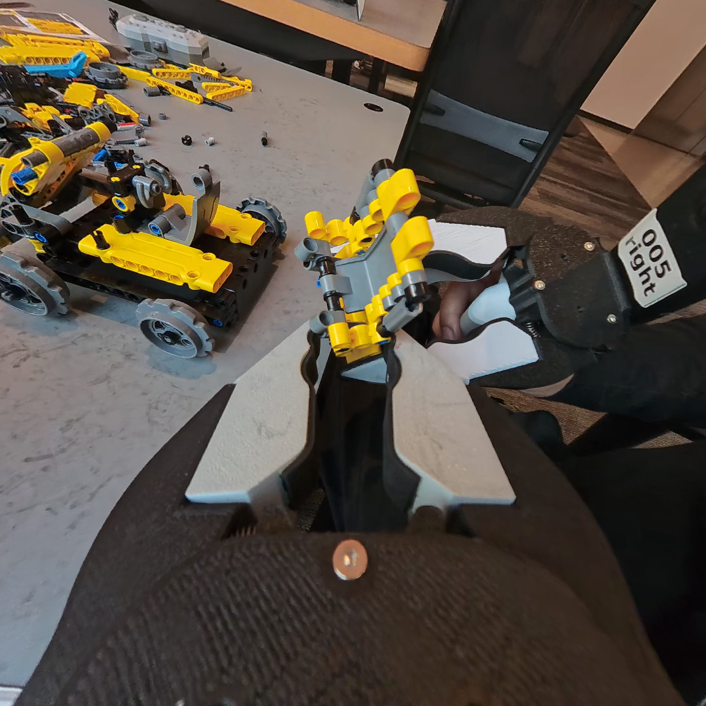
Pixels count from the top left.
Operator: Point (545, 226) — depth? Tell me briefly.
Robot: Looking through the camera, point (545, 226) is about 6.7 inches away.
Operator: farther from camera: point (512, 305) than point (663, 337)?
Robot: No
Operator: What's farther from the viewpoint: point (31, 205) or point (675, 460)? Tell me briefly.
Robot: Of point (31, 205) and point (675, 460), the more distant from the viewpoint is point (675, 460).
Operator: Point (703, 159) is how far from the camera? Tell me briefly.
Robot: The distance from the camera to point (703, 159) is 162.1 inches.
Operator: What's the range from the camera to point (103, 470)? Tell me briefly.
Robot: Point (103, 470) has a depth from the camera of 5.2 inches.
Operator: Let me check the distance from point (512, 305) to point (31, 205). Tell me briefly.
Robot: Taking depth into account, point (512, 305) and point (31, 205) are 11.0 inches apart.
